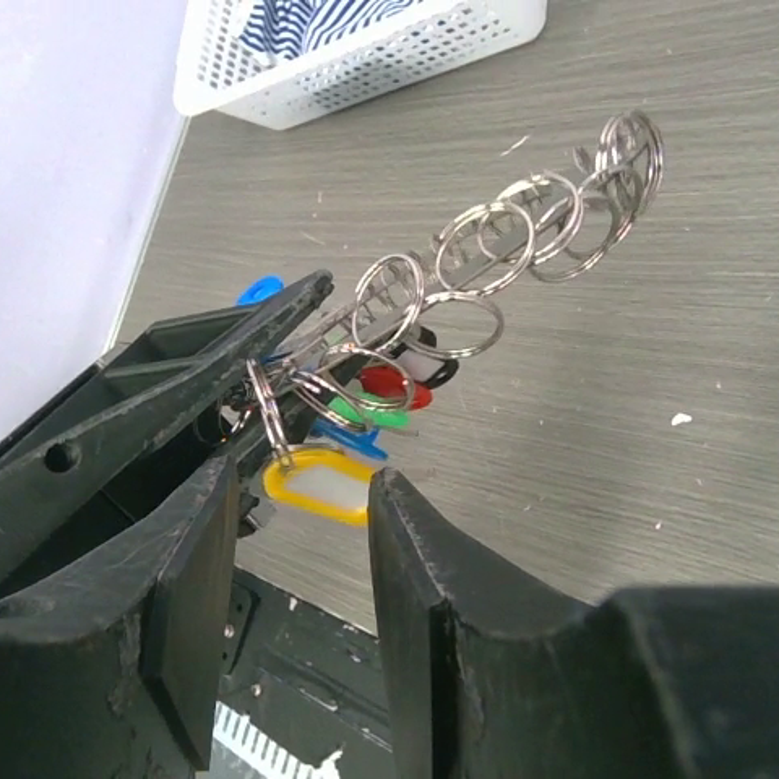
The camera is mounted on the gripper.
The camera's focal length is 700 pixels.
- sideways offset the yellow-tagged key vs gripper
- 0.2 inches to the right
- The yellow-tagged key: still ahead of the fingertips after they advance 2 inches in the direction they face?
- no
